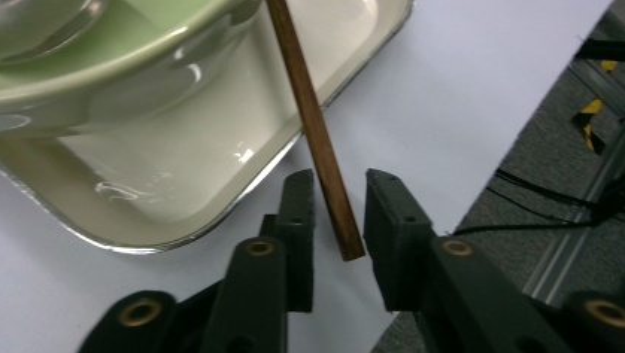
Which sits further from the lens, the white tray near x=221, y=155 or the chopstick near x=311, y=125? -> Probably the white tray.
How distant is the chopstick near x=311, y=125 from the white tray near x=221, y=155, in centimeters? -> It comes to 4 centimeters.
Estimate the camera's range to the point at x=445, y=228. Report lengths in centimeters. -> That's 13 centimeters.
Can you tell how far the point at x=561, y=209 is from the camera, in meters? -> That's 0.87 meters.
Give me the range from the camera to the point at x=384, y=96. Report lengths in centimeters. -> The point at x=384, y=96 sits about 13 centimeters away.
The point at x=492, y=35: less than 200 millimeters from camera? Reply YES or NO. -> YES
